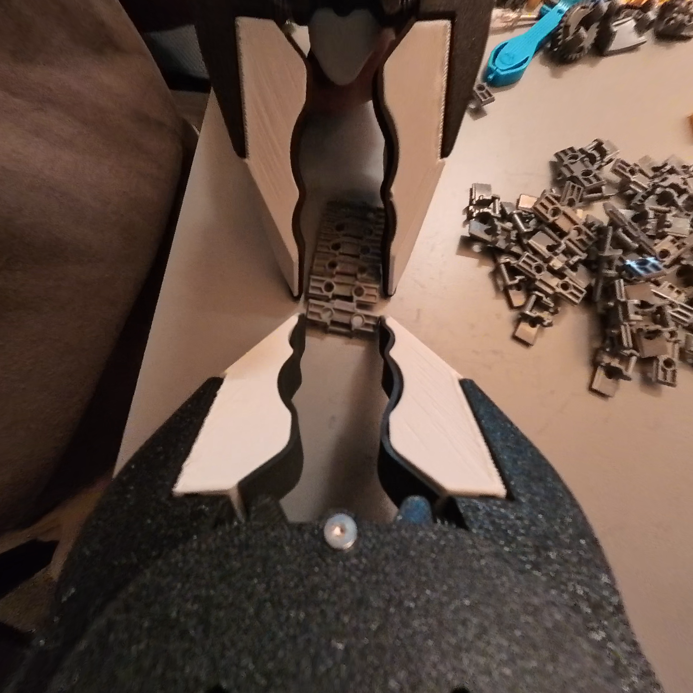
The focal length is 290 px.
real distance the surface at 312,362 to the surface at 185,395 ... 6.6 centimetres
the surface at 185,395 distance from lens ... 14.7 centimetres
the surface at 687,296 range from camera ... 16.1 centimetres
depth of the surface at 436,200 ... 17.8 centimetres
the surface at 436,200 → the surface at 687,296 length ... 14.8 centimetres
